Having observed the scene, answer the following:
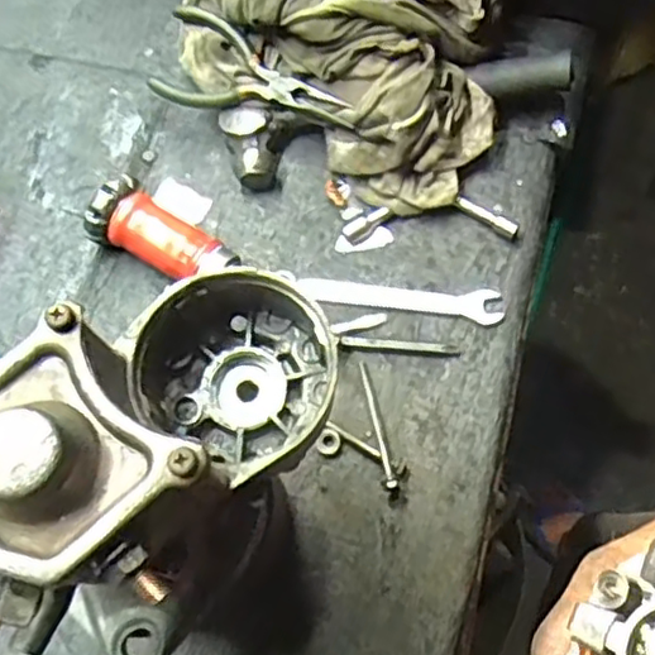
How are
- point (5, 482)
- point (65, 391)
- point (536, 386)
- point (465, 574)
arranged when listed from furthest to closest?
point (536, 386)
point (465, 574)
point (65, 391)
point (5, 482)

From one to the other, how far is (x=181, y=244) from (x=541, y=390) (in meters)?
0.977

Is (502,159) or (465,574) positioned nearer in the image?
(465,574)

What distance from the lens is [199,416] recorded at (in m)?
0.338

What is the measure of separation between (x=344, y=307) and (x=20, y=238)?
232 millimetres

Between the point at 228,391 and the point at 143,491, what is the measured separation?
0.388ft

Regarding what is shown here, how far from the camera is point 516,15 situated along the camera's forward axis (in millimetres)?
584

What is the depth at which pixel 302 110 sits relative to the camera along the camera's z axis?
52.8cm

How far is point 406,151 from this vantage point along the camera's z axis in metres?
0.506

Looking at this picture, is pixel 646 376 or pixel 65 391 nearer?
pixel 65 391

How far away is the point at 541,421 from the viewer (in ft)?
4.365

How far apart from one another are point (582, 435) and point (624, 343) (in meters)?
0.214

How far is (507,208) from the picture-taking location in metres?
0.542

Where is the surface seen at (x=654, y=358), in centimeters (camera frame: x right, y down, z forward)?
(60.2, 5.7, 139.7)

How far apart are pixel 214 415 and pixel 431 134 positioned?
262mm

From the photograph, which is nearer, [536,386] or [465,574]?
[465,574]

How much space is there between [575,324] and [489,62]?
3.200 feet

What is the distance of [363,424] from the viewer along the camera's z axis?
0.509 metres

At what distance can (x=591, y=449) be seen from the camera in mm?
1312

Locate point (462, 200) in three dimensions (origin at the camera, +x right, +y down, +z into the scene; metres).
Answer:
(0.094, -0.089, 0.538)

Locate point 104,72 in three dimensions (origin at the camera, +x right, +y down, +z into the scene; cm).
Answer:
(-16.9, -19.4, 60.6)

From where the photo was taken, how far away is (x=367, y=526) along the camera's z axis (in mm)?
494

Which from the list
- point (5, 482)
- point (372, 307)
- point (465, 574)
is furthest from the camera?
point (372, 307)
